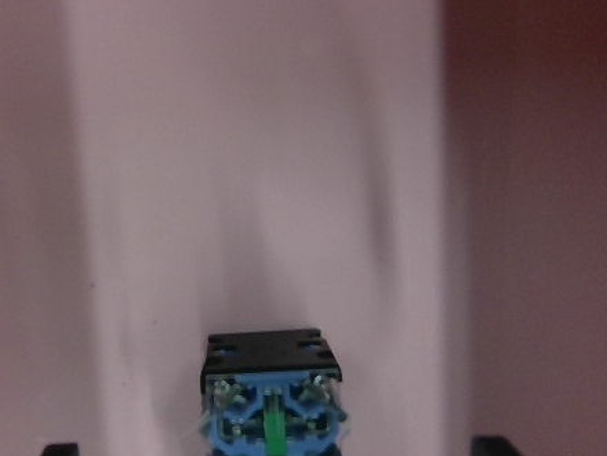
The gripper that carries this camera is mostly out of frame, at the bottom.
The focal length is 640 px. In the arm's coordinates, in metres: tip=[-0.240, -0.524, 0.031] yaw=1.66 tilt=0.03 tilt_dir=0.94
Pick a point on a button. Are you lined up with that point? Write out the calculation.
Button: at (275, 420)
Going straight down, the gripper lands at: (271, 454)
Offset right in the picture ≈ 0.001 m
Offset up in the picture ≈ 0.011 m
Picture right, in the arm's axes = (cos(yaw), sin(yaw)) = (cos(1.66), sin(1.66)) = (-0.089, 0.996)
Picture up, in the arm's axes = (-sin(yaw), cos(yaw)) = (-0.996, -0.089)
Move = offset right × picture right + offset up × picture up = 0.001 × (-0.089, 0.996) + 0.011 × (-0.996, -0.089) = (-0.011, 0.000) m
New position = tip + move = (-0.240, -0.524) + (-0.011, 0.000) = (-0.251, -0.524) m
Distance to move = √((-0.011)² + 0.000²) = 0.011 m
Lined up (within 0.02 m)? 0.011 < 0.02, so yes
